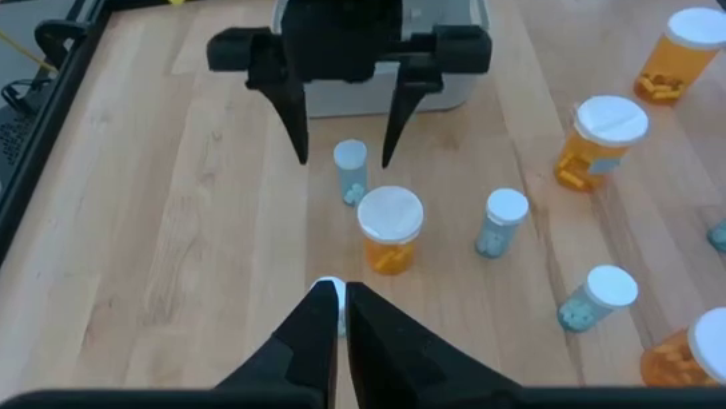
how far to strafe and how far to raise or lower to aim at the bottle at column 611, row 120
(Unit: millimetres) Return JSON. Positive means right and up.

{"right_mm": 213, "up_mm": 22}

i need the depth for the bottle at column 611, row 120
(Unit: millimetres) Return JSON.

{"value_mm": 309}

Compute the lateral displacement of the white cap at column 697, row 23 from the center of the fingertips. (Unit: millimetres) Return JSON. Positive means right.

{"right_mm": 306}

